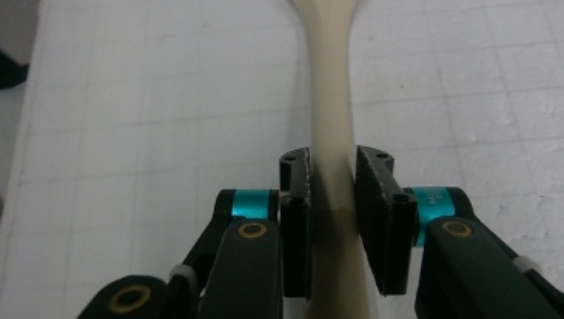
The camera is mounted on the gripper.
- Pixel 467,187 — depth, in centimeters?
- 11.4 centimeters.
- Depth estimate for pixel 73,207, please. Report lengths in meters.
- 0.127 meters.
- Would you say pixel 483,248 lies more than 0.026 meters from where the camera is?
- Yep.
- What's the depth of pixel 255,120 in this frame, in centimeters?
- 13.0 centimeters.
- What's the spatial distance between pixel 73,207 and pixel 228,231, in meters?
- 0.091 meters.
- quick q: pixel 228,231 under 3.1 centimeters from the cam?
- Nope.
